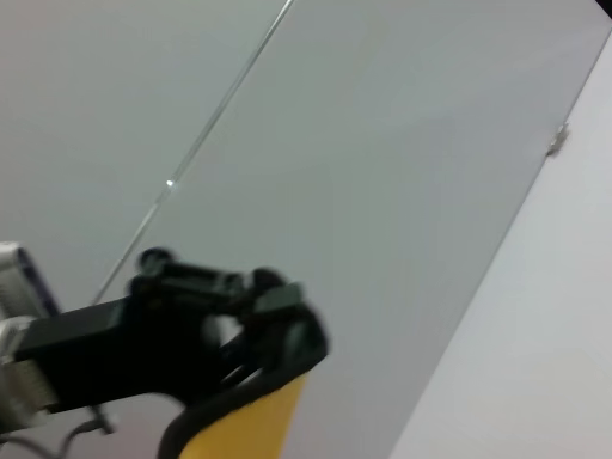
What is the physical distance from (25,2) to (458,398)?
1.944ft

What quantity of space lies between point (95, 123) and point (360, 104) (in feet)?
0.935

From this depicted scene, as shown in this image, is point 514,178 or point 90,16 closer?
point 90,16

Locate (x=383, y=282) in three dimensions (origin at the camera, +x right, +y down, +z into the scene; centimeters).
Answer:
(8.6, 5.9, 80.8)

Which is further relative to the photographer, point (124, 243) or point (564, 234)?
point (564, 234)

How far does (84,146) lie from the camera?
2.165 feet

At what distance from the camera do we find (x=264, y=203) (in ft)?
2.423

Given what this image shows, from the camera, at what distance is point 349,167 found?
0.785m

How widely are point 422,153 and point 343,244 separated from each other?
145 mm

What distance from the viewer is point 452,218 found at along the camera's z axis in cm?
85.2

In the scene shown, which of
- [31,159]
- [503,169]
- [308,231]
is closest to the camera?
[31,159]

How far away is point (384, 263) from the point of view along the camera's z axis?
808 mm

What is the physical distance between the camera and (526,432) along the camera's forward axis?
73.5 centimetres

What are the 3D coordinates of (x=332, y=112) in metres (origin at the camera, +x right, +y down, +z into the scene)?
(0.029, -0.124, 0.774)

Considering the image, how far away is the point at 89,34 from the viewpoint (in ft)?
2.175

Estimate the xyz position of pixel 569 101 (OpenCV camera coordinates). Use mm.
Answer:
(334, -163, 941)

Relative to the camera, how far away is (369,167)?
2.616ft

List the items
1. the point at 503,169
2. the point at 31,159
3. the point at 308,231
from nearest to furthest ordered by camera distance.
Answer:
the point at 31,159 → the point at 308,231 → the point at 503,169

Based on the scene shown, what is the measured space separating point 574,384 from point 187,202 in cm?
42.2

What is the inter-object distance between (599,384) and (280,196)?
14.25 inches

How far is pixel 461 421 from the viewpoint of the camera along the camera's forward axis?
788mm

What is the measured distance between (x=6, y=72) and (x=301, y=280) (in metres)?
0.345

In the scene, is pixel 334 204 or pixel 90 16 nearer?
pixel 90 16
